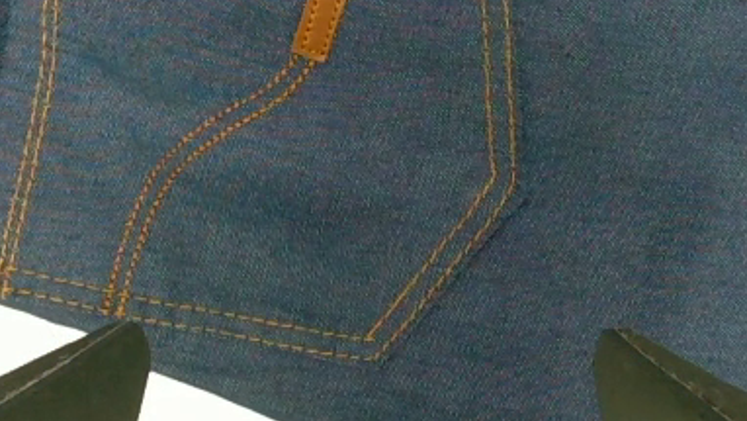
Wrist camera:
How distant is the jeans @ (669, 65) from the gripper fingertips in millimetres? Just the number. 132
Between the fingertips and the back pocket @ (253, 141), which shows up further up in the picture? the back pocket @ (253, 141)
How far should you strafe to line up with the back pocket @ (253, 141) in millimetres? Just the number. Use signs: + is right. -38
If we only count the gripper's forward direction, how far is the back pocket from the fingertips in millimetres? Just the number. 86
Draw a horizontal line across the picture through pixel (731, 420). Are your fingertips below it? no
